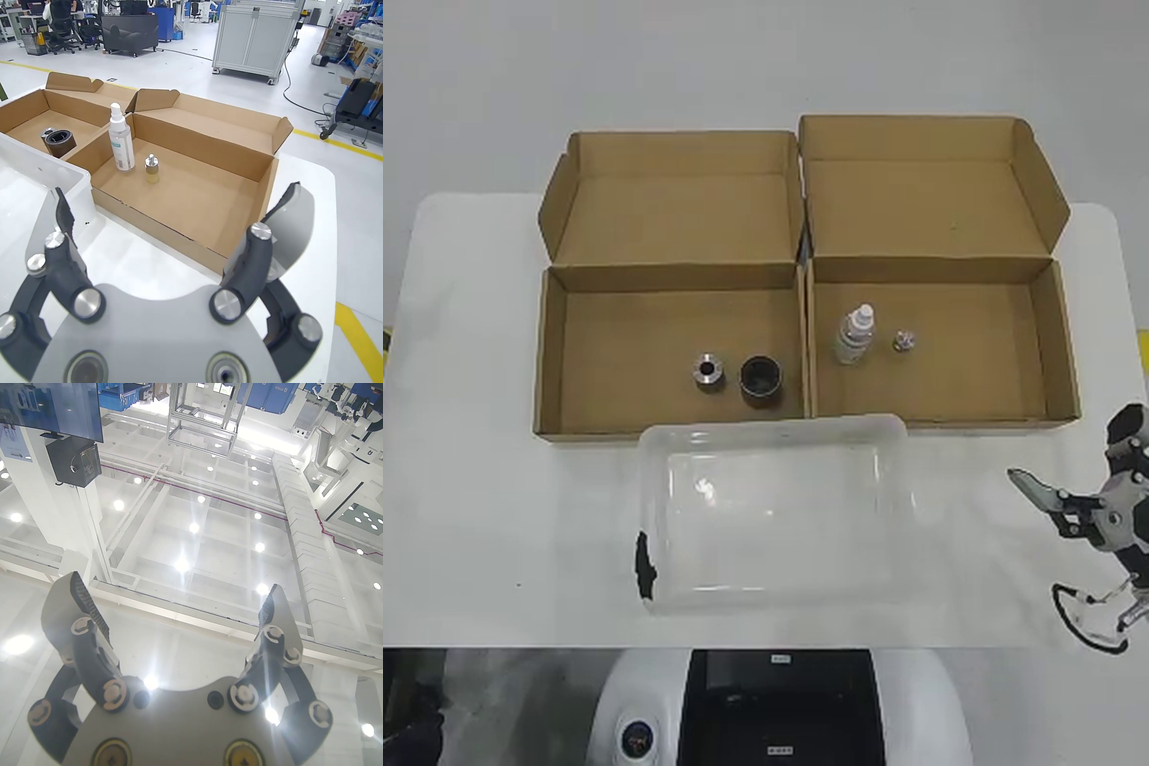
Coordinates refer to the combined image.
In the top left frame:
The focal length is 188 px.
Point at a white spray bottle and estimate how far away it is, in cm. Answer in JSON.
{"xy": [120, 142], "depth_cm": 34.0}
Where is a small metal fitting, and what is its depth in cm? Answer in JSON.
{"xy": [152, 168], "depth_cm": 34.9}
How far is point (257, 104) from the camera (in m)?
1.977
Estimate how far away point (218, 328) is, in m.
0.051
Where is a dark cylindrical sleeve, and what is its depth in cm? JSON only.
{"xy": [59, 143], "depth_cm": 35.4}
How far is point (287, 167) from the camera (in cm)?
40.8
